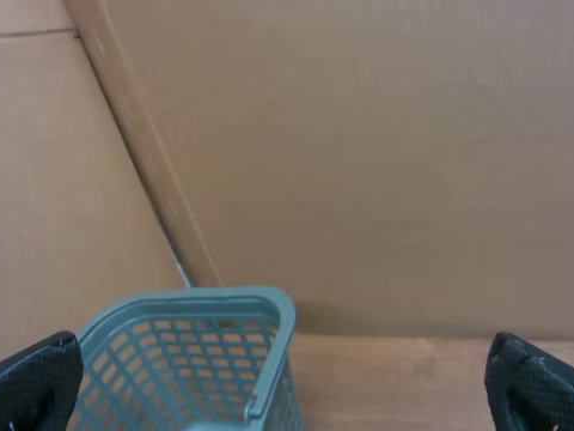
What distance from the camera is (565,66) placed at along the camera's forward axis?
445mm

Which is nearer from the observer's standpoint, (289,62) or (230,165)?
(289,62)

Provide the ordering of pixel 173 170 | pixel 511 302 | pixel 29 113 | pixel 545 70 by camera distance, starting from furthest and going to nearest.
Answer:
pixel 173 170 → pixel 511 302 → pixel 29 113 → pixel 545 70

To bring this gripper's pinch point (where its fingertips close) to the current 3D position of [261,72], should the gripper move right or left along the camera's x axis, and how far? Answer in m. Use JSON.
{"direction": "left", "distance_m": 0.035}

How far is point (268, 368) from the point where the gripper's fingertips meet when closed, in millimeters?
297

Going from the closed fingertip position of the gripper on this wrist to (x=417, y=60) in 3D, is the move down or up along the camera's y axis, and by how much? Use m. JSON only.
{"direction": "up", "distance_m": 0.230}

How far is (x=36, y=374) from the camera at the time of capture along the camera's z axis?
7.5cm

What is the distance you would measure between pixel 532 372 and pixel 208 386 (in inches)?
23.47

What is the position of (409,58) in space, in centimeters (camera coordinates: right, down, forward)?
(15.5, -20.0, 49.6)

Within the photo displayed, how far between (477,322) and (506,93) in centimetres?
38.8

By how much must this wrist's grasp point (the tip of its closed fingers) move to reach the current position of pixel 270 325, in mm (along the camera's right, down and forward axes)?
(-17, 102, 388)

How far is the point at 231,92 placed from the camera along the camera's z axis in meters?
0.609

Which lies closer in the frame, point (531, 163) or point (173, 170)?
point (531, 163)

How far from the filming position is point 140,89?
671 mm

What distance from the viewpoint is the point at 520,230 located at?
1.848 ft

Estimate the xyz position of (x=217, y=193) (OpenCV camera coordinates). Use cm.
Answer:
(-13.2, -4.2, 73.1)

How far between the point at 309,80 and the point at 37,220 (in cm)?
45.2

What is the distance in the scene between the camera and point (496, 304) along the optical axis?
0.640 meters

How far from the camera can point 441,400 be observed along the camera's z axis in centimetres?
59.3

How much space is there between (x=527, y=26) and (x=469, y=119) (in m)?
0.116

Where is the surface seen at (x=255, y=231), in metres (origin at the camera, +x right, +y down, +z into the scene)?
(-0.061, 0.031, 0.744)

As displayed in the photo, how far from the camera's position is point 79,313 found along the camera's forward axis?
62.9 cm

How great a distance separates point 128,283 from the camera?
0.747 meters

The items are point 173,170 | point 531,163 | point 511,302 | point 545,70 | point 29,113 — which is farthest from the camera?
point 173,170

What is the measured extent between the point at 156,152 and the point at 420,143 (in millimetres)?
476

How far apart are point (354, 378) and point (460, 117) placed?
0.450 m

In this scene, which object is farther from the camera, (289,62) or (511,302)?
(511,302)
